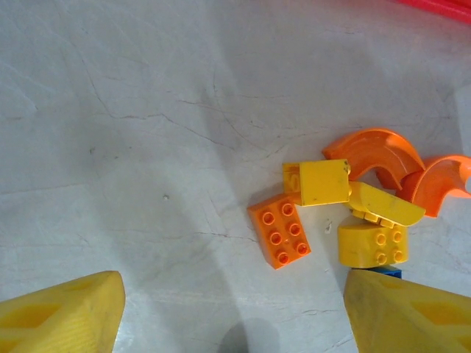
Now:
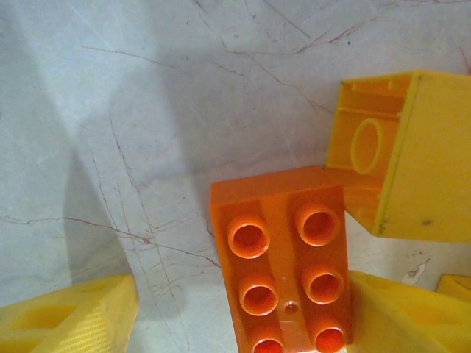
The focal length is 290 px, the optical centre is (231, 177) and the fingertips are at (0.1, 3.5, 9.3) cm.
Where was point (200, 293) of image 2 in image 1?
[248, 255]
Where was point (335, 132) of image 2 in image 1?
[284, 180]
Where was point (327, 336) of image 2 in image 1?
[301, 247]
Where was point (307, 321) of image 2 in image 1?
[293, 244]
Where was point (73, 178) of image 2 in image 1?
[195, 216]
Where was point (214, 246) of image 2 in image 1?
[252, 231]
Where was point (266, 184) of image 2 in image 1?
[268, 202]
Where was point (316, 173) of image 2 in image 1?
[282, 195]
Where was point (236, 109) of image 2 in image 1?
[250, 179]
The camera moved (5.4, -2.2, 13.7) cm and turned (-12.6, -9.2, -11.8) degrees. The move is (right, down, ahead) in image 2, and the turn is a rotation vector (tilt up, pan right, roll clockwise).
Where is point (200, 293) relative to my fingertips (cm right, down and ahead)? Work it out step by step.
Match in image 1: (248, 255)
Lens distortion: small
With the camera's turn undone = (248, 255) rotated by (12.6, 9.2, 11.8) degrees = (284, 197)
Parallax in y = 197 - 293 = -96 px
Pixels from centre = 197 - 177 = 20 px
Depth = (focal length × move down - pixels from centre × move ahead) / parallax = (290 × (-2.2) - 20 × 13.7) / (-96) = (-638 - 274) / (-96) = -912 / (-96) = 9.5 cm
Right of the camera = (x - centre x) × depth / focal length = (200 - 231) × 9.5 / 290 = -1.0 cm
Down from the camera = (y - centre y) × depth / focal length = (293 - 177) × 9.5 / 290 = 3.8 cm
Offset = (right, down, depth) - fingertips = (-1.0, 3.8, 9.5) - (0.1, 3.5, 9.3) = (-1.1, 0.3, 0.2) cm
Between the fingers? yes
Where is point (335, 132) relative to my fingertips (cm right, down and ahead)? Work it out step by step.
Match in image 1: (284, 180)
Lens distortion: small
With the camera's turn undone = (284, 180) rotated by (12.6, 9.2, 11.8) degrees = (340, 131)
Parallax in x = 340 - 335 = 5 px, too small to triangulate
Estimated depth ≈ 8.0 cm
Right of the camera = (x - centre x) × depth / focal length = (335 - 231) × 8.0 / 290 = 2.9 cm
Down from the camera = (y - centre y) × depth / focal length = (132 - 177) × 8.0 / 290 = -1.2 cm
Offset = (right, down, depth) - fingertips = (2.9, -1.2, 8.0) - (0.1, 3.5, 9.3) = (2.8, -4.7, -1.3) cm
Between the fingers? no
